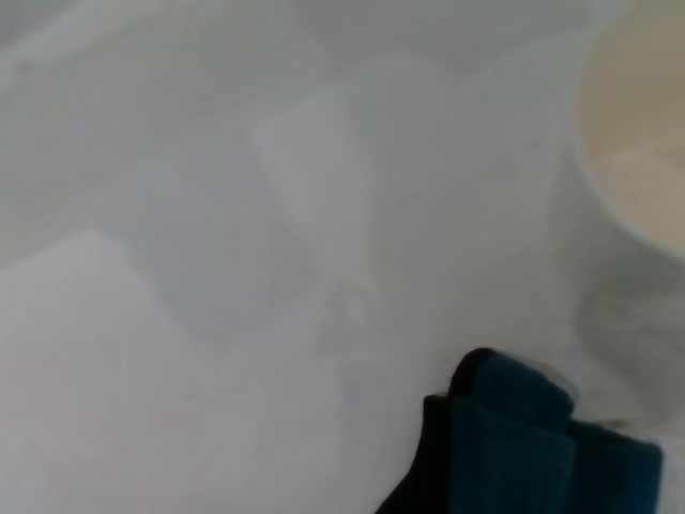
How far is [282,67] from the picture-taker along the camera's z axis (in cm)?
24.4

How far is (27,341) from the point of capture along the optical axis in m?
0.228

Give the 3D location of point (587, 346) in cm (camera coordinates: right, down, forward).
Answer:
(7.9, 2.9, 21.7)

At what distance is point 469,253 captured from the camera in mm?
225

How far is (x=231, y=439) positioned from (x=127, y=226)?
85mm

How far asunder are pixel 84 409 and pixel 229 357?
0.170 feet

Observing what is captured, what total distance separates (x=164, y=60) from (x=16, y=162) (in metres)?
0.067

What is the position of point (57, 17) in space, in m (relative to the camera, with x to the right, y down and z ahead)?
(-0.114, -0.094, 0.255)

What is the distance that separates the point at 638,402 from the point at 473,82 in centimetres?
12.3

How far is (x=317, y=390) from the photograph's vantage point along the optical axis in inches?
8.61

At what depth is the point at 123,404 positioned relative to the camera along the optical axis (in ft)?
0.727

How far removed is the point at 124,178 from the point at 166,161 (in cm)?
1.6

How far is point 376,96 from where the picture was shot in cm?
23.9

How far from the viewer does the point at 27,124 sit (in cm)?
24.7

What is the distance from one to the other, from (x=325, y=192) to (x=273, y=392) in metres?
0.073

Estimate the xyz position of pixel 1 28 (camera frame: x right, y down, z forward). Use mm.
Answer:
(-137, -90, 256)

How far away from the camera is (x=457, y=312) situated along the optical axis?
22.1cm

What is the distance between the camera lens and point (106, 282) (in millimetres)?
231
